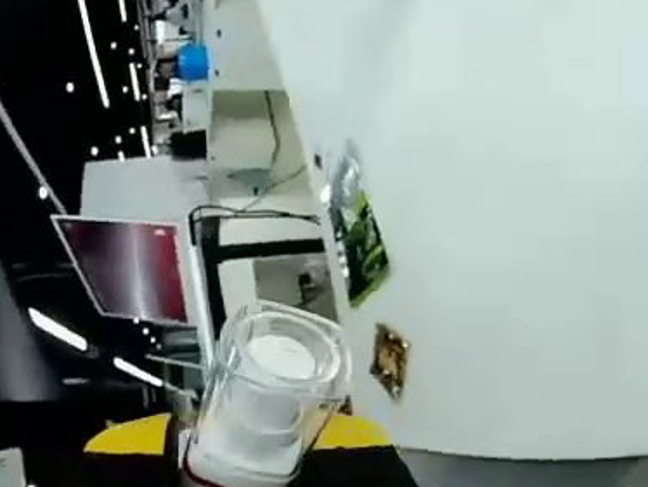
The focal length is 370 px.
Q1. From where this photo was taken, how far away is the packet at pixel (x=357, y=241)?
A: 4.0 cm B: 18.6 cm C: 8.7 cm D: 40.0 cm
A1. D

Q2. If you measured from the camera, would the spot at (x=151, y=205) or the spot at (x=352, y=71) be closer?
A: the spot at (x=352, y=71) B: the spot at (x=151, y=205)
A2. A

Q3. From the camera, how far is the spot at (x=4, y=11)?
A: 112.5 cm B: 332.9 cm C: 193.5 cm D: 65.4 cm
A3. C

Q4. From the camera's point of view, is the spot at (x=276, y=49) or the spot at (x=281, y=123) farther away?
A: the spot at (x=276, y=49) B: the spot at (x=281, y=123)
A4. B

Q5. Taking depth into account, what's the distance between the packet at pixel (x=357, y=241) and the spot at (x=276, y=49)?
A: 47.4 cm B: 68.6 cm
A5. A

